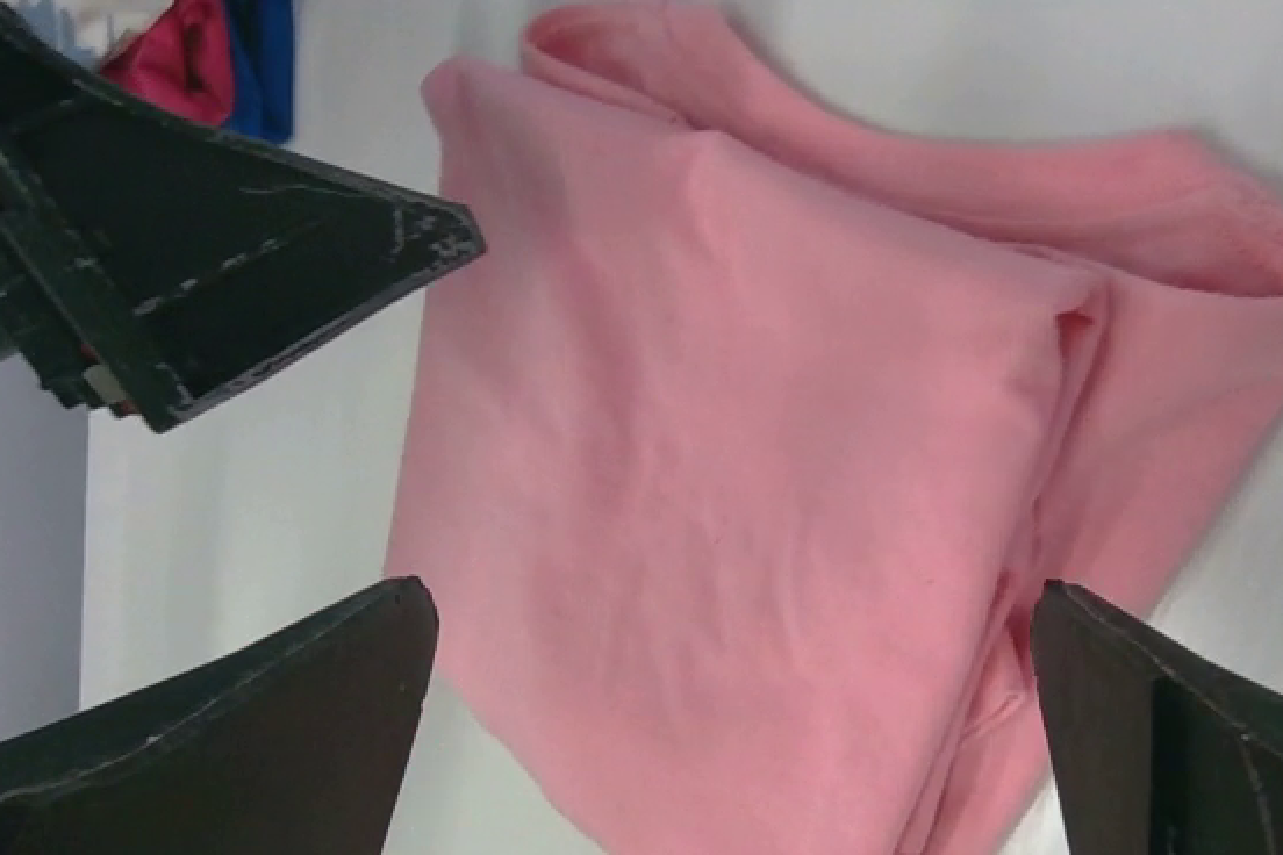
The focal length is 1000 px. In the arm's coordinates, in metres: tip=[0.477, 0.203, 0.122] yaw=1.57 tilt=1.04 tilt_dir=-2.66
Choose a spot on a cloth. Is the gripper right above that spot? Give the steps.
Cloth: at (854, 377)
Where the gripper would land: (973, 565)
Error right in the image ≈ -0.032 m
Error up in the image ≈ 0.042 m
Image right, in the arm's axes = (cos(yaw), sin(yaw)) = (cos(1.57), sin(1.57)) = (0.001, 1.000)
Image up, in the arm's axes = (-sin(yaw), cos(yaw)) = (-1.000, 0.001)
Move = error right × image right + error up × image up = -0.032 × (0.001, 1.000) + 0.042 × (-1.000, 0.001) = (-0.042, -0.032) m
New position = tip + move = (0.477, 0.203) + (-0.042, -0.032) = (0.435, 0.171) m
Distance to move = √((-0.042)² + (-0.032)²) = 0.053 m
Lined up (within 0.02 m)? 0.053 ≥ 0.02, so no
